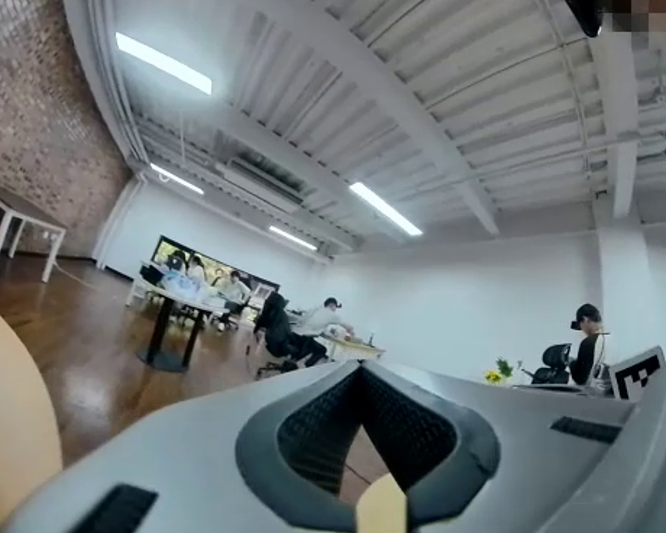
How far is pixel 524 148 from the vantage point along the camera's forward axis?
138.1 cm

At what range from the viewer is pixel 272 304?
8.039 ft

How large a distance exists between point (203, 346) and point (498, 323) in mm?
3674

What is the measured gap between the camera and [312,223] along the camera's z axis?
4425 millimetres

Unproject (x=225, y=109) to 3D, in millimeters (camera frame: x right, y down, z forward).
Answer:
(-1315, -1792, 2092)

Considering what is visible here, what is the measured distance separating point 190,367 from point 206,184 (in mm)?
3642

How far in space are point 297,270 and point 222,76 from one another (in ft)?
14.135

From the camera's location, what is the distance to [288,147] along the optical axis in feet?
8.312

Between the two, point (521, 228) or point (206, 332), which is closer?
point (521, 228)

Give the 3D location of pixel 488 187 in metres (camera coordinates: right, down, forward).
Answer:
(1.779, -0.893, 2.037)

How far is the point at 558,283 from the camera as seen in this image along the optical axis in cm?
164.4

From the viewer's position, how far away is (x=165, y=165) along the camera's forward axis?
11.981 ft

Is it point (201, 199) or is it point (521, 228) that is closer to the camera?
point (521, 228)

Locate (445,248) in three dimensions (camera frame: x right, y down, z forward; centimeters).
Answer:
(168.7, -25.6, 302.5)

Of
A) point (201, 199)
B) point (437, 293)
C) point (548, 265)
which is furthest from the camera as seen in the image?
point (201, 199)

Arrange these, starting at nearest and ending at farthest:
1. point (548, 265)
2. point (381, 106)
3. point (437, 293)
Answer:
point (381, 106)
point (548, 265)
point (437, 293)

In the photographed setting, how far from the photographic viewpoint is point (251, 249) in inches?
193.38

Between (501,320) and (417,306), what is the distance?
4.080 feet

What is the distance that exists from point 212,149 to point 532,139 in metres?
4.341

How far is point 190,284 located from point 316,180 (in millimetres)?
1938

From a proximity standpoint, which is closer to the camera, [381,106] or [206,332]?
[381,106]

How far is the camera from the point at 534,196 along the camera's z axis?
1.807 meters

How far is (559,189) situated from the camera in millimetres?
1537
